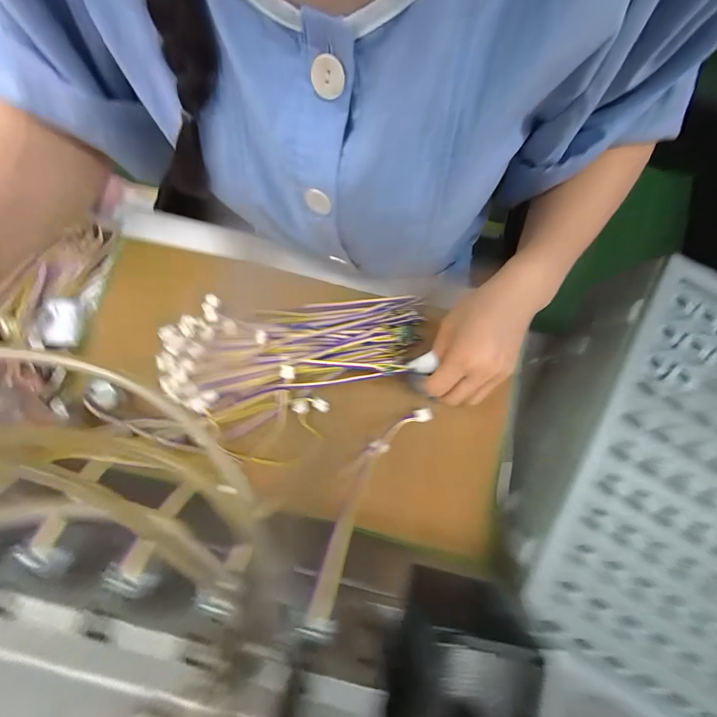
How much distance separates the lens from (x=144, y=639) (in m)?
0.133

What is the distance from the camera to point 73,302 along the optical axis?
1.236 feet

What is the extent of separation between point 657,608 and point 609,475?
116 mm

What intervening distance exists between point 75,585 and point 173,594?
0.042 m

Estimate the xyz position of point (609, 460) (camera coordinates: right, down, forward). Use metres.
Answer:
(0.236, 0.095, 0.290)

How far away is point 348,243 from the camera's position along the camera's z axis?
23.3 centimetres

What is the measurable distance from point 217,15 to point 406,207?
129 millimetres

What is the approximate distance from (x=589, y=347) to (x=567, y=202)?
181 mm

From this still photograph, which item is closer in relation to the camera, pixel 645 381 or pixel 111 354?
pixel 645 381

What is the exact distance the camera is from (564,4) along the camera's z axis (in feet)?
0.406

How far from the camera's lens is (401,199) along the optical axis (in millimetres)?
191

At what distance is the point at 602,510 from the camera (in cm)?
28.3

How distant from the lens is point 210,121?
19.7 cm

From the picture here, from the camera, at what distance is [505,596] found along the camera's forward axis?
262 millimetres

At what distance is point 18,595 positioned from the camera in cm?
13.7

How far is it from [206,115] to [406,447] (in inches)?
12.90

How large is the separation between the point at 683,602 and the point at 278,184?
48.4 cm

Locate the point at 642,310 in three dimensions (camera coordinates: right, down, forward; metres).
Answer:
(0.281, -0.047, 0.307)

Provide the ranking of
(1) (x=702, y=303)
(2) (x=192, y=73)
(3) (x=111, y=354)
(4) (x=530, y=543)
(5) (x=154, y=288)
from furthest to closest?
1. (5) (x=154, y=288)
2. (3) (x=111, y=354)
3. (1) (x=702, y=303)
4. (4) (x=530, y=543)
5. (2) (x=192, y=73)

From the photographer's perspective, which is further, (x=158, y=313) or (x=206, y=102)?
(x=158, y=313)

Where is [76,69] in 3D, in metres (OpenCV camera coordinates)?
(-0.181, -0.185, 0.198)

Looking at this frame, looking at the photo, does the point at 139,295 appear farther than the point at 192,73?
Yes

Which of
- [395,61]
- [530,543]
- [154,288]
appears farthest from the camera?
[154,288]
